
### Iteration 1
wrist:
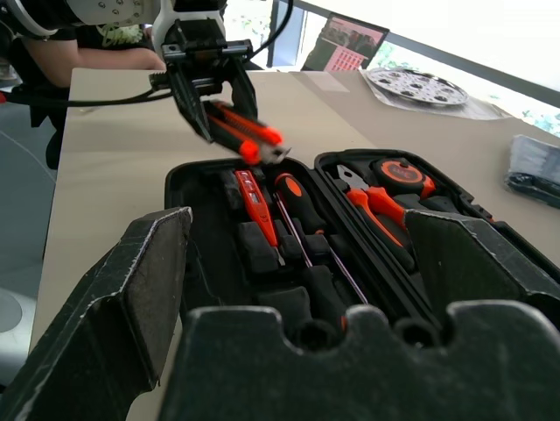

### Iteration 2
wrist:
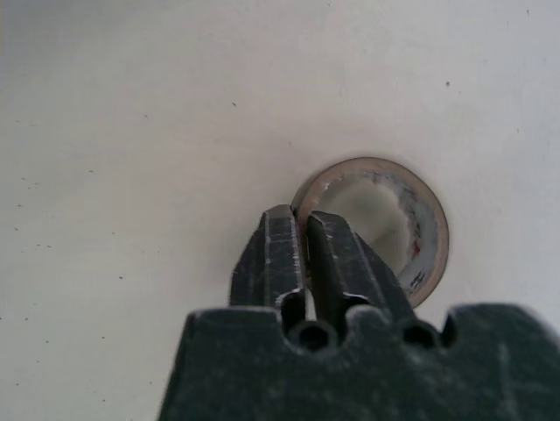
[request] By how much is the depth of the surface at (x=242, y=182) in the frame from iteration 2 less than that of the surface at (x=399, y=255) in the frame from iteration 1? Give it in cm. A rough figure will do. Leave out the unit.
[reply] 15
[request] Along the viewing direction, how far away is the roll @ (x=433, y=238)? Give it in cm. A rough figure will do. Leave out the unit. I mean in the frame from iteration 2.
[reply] 12
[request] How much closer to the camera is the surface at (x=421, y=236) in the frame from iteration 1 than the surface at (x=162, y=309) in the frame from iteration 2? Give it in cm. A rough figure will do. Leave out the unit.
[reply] 2
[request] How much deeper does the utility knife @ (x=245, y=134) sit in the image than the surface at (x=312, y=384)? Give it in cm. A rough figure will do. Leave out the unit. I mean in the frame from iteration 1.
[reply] 26
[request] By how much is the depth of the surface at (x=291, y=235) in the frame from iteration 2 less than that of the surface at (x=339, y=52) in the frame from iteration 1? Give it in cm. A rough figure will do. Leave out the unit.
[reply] 91
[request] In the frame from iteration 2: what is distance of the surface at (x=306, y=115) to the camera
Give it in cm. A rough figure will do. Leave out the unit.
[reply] 12
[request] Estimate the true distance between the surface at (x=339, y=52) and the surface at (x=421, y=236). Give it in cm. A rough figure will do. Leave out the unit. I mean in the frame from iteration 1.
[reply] 103
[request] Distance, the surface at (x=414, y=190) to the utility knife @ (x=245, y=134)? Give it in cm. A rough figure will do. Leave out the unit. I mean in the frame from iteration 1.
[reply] 18
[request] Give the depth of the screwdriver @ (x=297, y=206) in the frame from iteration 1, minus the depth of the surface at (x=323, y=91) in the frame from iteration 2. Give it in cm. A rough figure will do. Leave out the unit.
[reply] 18
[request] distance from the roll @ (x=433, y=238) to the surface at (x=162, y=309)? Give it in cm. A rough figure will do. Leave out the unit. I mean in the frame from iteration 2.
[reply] 10
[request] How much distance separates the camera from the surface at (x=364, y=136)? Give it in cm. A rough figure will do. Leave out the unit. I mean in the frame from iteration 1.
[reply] 51
